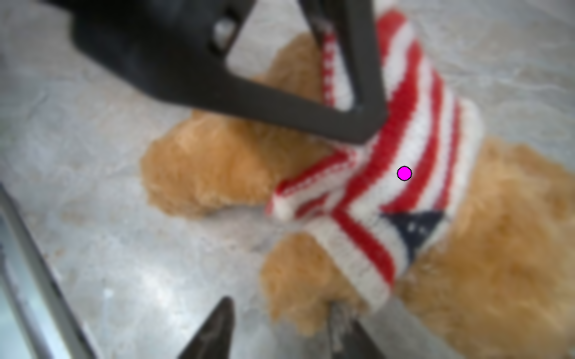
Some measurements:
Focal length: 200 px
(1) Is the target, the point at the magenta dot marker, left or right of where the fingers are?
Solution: right
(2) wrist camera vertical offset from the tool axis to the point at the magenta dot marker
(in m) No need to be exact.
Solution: 0.06 m up
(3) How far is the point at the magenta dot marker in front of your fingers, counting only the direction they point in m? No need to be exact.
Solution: approximately 0.01 m
